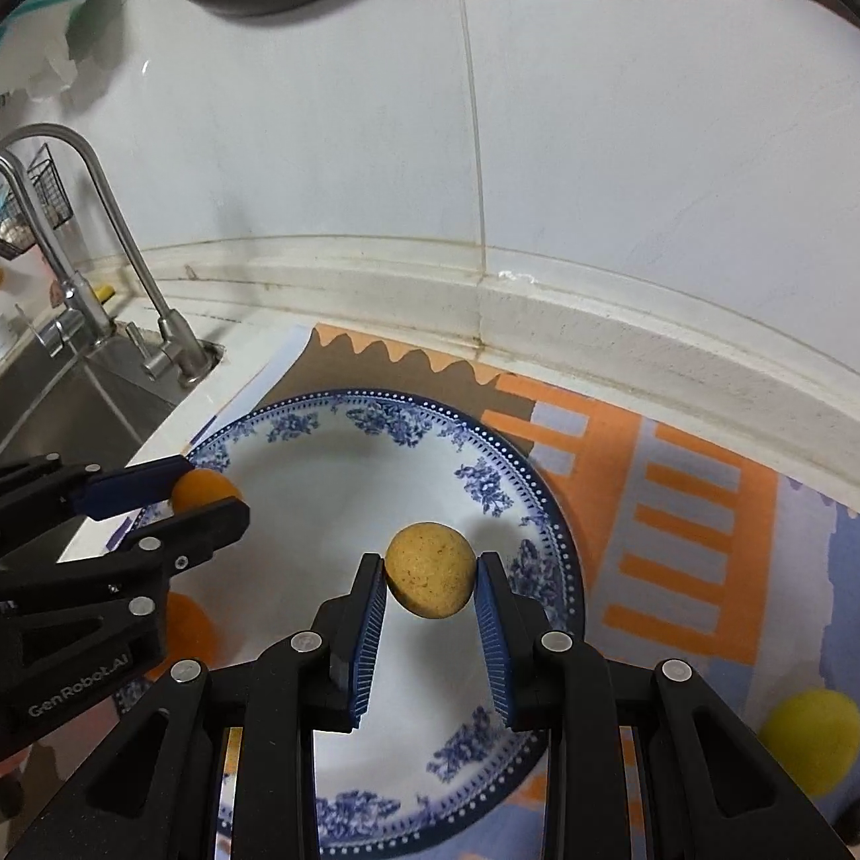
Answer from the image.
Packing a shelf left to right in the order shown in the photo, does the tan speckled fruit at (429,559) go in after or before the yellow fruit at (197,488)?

after

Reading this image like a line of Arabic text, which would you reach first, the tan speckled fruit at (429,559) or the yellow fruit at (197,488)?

the tan speckled fruit

